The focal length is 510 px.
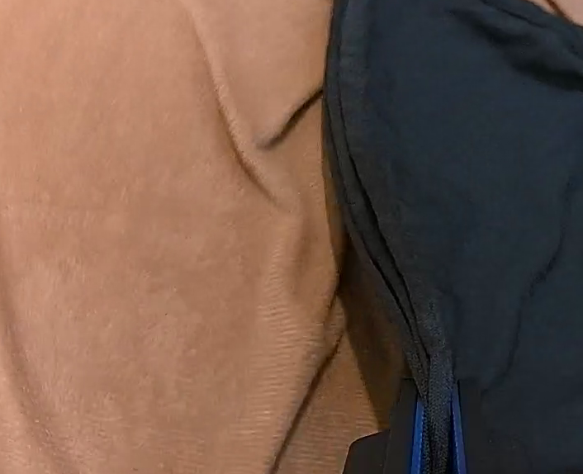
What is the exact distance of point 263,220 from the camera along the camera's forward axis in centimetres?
18.0

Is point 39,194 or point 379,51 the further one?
point 379,51

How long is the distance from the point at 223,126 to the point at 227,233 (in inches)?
1.62

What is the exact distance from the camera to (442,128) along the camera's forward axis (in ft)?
0.681

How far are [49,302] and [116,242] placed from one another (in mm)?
30

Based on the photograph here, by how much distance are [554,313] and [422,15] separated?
0.154m

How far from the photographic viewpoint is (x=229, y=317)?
0.165m

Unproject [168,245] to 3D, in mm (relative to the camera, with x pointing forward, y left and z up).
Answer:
(168, 42, -3)

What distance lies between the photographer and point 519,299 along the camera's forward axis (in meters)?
0.187

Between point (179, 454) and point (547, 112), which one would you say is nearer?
point (179, 454)

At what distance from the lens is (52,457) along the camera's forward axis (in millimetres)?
133

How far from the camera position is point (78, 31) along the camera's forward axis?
0.588 ft

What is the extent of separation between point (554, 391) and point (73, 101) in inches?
8.49

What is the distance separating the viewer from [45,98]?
0.553ft

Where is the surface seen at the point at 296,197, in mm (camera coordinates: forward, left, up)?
(184, -2, 14)

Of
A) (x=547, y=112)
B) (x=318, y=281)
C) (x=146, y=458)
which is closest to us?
(x=146, y=458)

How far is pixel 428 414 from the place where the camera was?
3.95 inches

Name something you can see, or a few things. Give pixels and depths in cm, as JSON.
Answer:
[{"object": "brown bed cover", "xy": [41, 150], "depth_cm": 16.4}, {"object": "black pants", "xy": [560, 233], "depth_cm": 20.2}]
